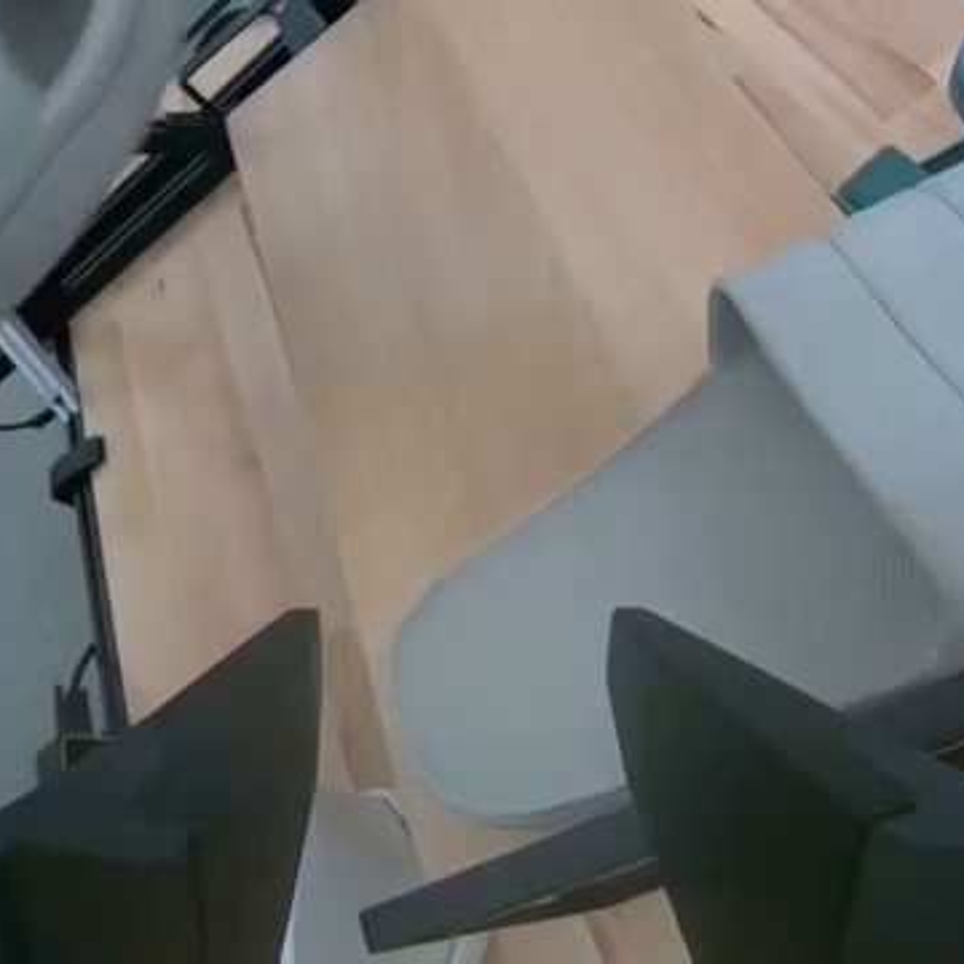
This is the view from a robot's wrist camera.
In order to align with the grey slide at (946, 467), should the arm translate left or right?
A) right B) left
A
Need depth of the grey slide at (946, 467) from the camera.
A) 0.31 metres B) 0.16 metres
B
